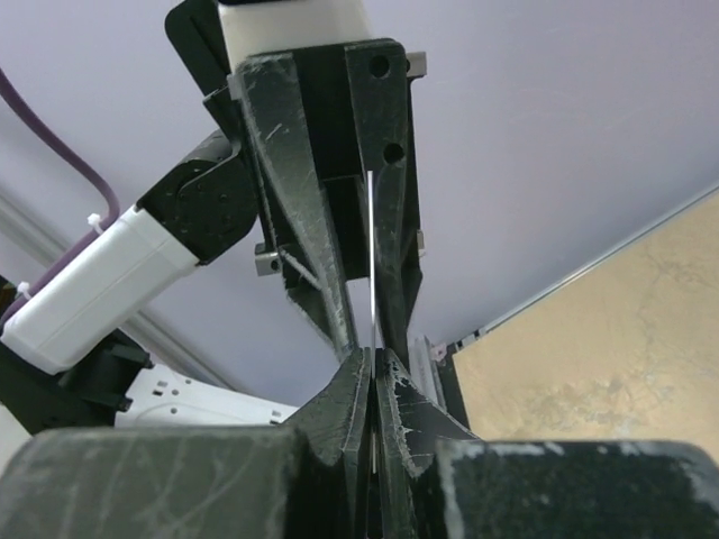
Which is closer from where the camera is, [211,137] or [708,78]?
[211,137]

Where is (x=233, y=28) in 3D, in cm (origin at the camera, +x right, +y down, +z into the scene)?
(-5.0, -9.6, 19.6)

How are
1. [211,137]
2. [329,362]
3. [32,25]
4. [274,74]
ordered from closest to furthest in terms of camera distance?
1. [274,74]
2. [211,137]
3. [32,25]
4. [329,362]

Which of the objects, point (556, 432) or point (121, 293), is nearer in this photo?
point (121, 293)

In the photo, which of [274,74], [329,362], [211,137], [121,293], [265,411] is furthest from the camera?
[329,362]

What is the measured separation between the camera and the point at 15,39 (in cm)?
55.7

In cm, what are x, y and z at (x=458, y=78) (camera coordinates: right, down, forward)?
(11.8, -22.7, 57.6)

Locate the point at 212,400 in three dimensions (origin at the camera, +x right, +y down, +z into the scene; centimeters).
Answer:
(-12.7, 11.3, 42.6)

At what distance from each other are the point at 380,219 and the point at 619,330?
45.9cm

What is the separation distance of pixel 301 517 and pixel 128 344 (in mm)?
453

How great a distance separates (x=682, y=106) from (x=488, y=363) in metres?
0.405

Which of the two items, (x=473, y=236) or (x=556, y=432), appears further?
(x=473, y=236)

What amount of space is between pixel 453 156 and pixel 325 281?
1.625 feet

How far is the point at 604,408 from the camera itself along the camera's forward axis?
0.472 m

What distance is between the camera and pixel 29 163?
0.625 meters

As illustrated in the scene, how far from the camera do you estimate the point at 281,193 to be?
0.176 m

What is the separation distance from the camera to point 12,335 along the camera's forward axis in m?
0.363

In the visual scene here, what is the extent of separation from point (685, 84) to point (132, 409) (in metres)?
0.701

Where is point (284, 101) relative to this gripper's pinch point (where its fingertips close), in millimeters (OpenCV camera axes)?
(-31, -89, 29)

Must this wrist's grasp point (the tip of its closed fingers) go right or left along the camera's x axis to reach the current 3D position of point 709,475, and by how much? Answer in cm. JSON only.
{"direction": "right", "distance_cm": 1.8}

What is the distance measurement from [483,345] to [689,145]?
0.375 metres

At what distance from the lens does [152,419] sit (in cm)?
40.6

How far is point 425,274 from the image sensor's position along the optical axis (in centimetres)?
70.4

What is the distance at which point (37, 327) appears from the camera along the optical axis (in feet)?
1.180

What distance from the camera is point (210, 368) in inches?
30.79

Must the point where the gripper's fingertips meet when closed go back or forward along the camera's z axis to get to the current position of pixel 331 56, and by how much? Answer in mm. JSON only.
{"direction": "forward", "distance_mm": 33}

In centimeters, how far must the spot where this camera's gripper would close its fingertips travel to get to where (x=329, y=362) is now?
64.3
